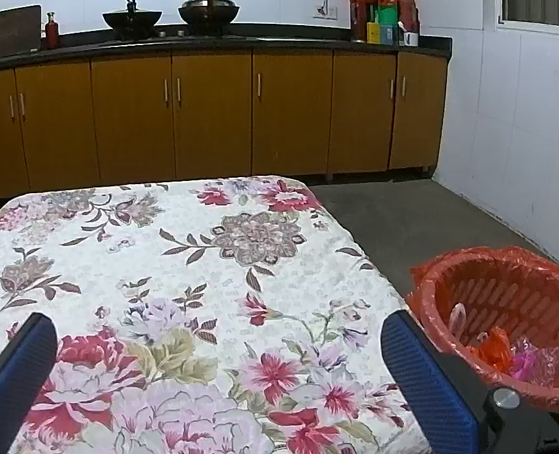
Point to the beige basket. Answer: I'd need a view that shows the beige basket, and this one doesn't.
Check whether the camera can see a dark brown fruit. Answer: nope
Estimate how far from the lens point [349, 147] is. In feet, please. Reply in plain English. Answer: The picture puts point [349, 147] at a depth of 7ft.
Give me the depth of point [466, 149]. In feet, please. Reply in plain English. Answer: Relative to the camera, point [466, 149] sits at a depth of 7ft.
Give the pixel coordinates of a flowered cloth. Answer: [159, 303]
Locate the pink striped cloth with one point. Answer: I don't see a pink striped cloth.
